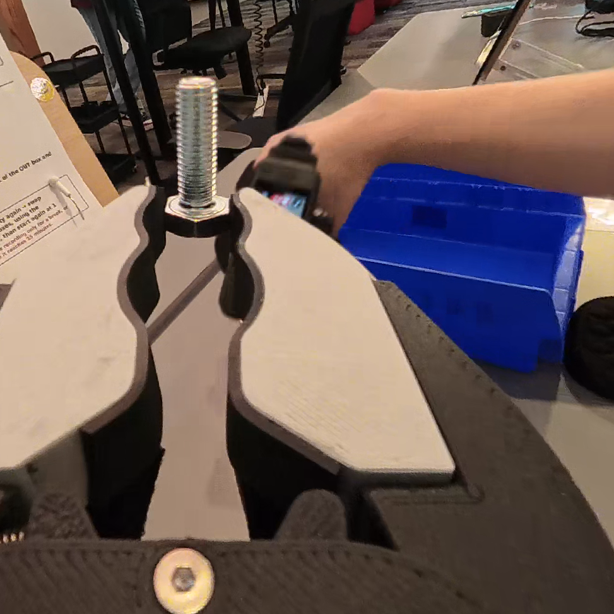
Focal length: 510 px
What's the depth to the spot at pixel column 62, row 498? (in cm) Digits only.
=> 6.0
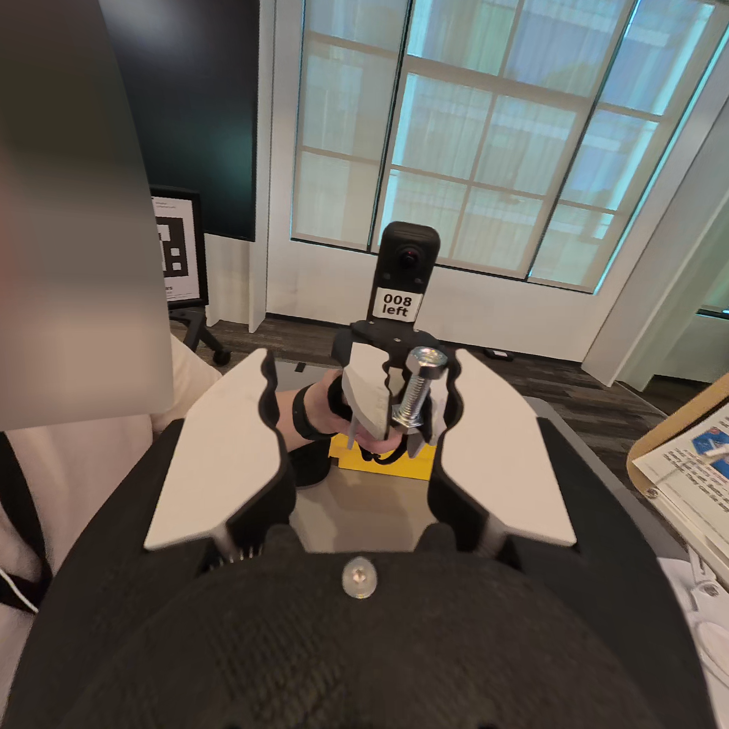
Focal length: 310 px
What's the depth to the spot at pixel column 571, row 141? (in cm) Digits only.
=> 246.4
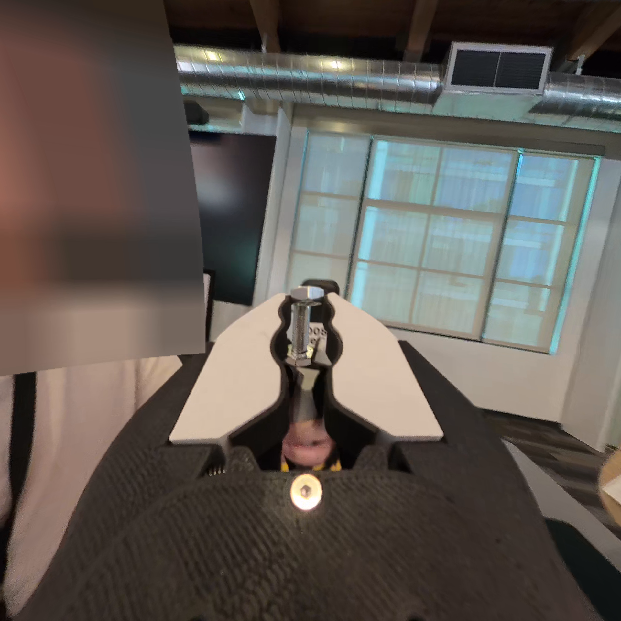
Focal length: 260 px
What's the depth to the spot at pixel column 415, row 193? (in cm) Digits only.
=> 284.5
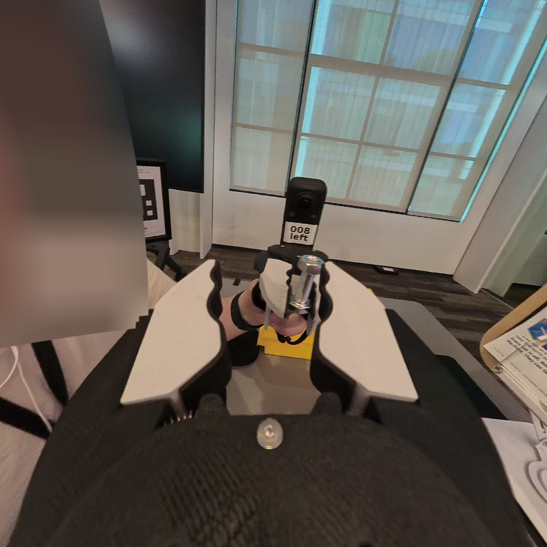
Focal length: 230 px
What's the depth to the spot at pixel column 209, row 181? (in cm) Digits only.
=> 259.8
